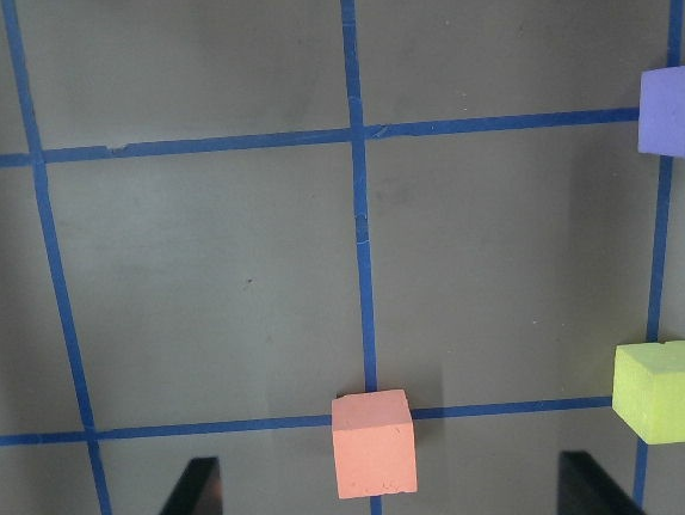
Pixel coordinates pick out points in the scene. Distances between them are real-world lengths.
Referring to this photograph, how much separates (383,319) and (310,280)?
0.069 metres

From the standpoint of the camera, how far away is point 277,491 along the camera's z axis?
1.622 feet

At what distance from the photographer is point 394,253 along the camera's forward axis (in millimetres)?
444

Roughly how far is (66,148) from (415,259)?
0.928 feet

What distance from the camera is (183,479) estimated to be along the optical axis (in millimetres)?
131

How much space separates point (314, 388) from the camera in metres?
0.471

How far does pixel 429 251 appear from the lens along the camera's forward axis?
0.444m

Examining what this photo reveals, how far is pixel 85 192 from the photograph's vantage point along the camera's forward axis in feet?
1.417

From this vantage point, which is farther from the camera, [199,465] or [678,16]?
[678,16]

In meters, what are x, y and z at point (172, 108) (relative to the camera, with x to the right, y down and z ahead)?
(-0.127, -0.112, 0.418)

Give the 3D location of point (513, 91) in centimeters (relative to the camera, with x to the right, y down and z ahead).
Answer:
(12.8, -12.4, 41.5)

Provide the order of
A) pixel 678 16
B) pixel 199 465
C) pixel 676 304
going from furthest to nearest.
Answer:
1. pixel 676 304
2. pixel 678 16
3. pixel 199 465

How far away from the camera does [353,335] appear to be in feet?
1.510

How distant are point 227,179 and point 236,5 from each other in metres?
0.125

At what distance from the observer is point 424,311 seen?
1.495ft

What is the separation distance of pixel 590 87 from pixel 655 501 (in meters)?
0.372

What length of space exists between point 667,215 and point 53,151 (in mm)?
480

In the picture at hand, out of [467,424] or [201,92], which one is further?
[467,424]

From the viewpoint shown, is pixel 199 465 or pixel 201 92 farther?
pixel 201 92

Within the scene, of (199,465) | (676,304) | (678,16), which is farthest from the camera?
(676,304)

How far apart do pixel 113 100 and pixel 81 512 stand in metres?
0.363

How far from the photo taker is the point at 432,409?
0.476 metres

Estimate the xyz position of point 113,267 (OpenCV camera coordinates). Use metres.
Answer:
(-0.183, 0.008, 0.446)
